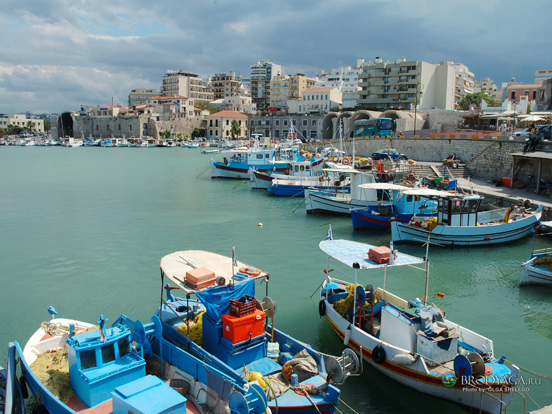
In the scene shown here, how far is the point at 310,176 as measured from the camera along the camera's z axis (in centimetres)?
3391

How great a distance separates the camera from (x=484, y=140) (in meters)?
32.4

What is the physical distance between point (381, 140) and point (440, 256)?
98.7 ft

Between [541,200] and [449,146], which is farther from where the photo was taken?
[449,146]

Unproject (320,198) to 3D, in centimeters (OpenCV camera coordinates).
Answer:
(259, -52, 2491)

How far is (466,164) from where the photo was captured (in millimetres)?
33281

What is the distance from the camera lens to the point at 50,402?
7043 millimetres

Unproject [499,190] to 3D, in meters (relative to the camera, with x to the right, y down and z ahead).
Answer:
(13.53, -1.03, 25.81)

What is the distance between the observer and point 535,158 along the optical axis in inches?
998

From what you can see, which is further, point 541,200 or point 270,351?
point 541,200

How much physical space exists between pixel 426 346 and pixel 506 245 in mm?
12668

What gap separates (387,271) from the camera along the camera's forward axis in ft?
50.5

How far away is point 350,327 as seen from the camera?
955 centimetres

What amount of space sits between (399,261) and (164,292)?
24.9 ft

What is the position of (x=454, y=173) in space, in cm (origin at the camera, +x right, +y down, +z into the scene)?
(1328, -247, 3186)

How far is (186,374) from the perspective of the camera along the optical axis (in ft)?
24.8

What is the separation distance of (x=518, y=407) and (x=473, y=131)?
3394 centimetres

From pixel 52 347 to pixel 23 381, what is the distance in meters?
0.76

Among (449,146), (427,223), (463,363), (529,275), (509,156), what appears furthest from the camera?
(449,146)

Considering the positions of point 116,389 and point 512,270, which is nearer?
point 116,389

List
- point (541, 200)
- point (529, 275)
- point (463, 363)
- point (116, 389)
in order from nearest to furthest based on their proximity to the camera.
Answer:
point (116, 389)
point (463, 363)
point (529, 275)
point (541, 200)

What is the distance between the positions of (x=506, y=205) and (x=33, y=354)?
881 inches

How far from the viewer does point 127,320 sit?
8.35 m
